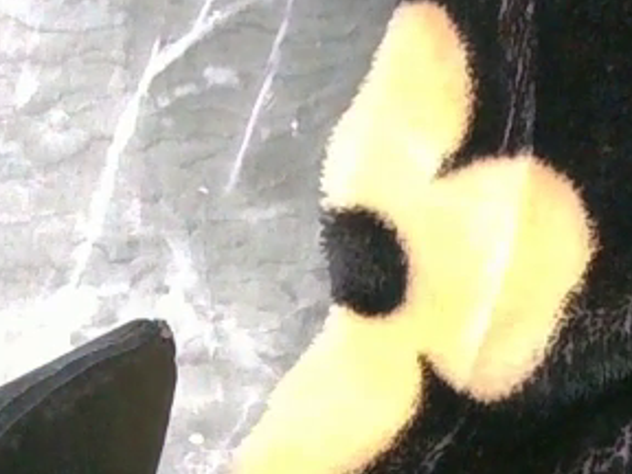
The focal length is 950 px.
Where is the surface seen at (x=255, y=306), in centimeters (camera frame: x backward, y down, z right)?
(-26.6, 1.9, -1.5)

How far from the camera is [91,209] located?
0.26 metres

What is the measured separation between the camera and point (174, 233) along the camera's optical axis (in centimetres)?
26.2

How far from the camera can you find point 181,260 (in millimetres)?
263

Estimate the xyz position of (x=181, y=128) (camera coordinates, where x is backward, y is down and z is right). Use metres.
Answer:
(-0.260, -0.029, -0.034)

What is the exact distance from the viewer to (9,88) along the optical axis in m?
0.25

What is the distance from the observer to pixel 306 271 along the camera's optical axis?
267 millimetres

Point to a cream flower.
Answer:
(437, 260)

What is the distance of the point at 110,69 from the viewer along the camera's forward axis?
10.09 inches

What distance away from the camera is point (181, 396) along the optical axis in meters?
0.27

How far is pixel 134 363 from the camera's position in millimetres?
137
